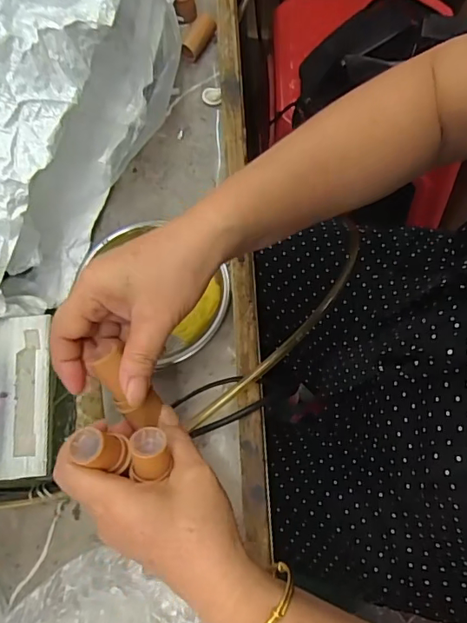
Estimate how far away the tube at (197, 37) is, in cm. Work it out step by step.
Edges: (212, 17), (183, 55)
True size ≈ 5.0 cm
Size in the image = √((212 − 183)² + (55 − 17)²) = 48 px
Focal length ≈ 480 px
Depth = focal length × true size / size in the image = 480 × 5.0 / 48 = 50.0 cm
